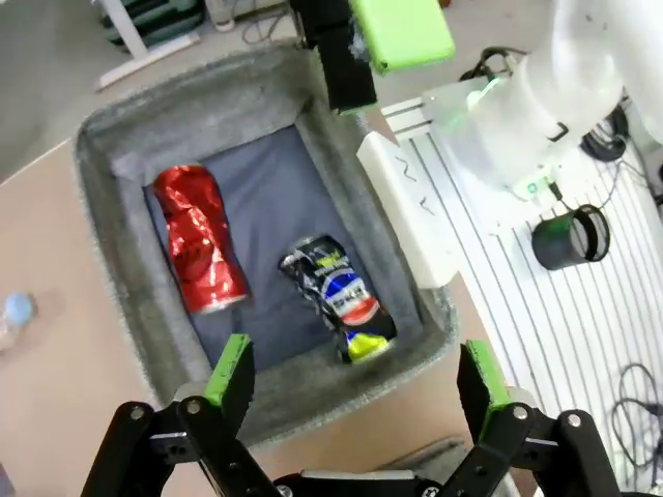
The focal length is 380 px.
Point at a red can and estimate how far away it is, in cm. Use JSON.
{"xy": [201, 240], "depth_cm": 28.9}
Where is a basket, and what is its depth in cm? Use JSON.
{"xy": [208, 105], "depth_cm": 32.2}
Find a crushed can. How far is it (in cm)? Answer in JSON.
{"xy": [338, 294], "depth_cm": 29.0}
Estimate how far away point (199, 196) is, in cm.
29.9
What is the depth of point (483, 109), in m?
0.45
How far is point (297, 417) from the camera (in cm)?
26.4
